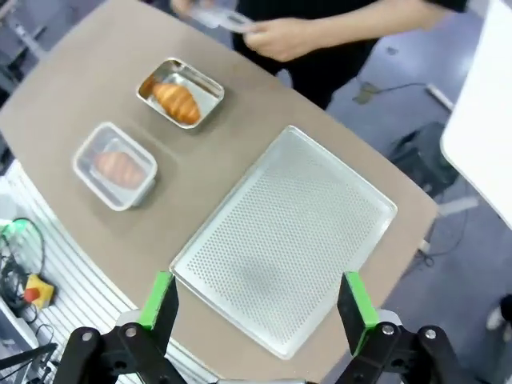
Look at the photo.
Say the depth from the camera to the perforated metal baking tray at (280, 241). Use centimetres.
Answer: about 57.9 centimetres
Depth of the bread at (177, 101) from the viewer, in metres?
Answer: about 0.593 metres
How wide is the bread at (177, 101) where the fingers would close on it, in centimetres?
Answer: about 6.9 centimetres
